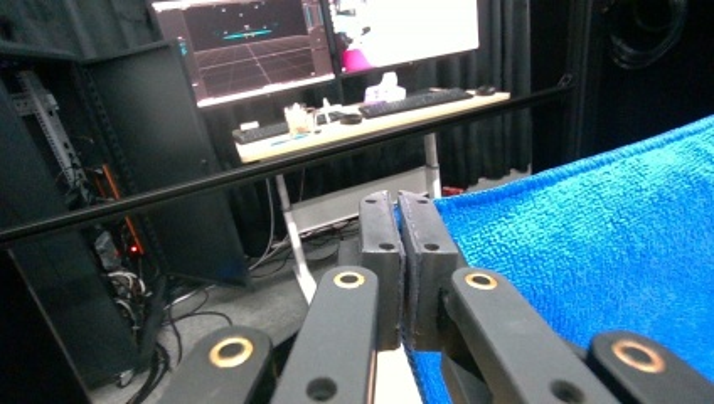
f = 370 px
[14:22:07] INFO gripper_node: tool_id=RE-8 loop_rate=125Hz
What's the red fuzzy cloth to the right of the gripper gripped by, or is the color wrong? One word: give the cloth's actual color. Blue
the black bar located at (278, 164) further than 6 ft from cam No
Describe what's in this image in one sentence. A black two-finger gripper with its jaws closed is next to a bright blue cloth, with a desk holding keyboards and two monitors behind it and an open dark cabinet full of cables on the left.
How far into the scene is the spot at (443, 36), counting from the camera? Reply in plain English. Close to 5.2 ft.
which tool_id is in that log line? The tool_id is RE-8.
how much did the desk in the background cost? I can't tell the desk's price from a photo.
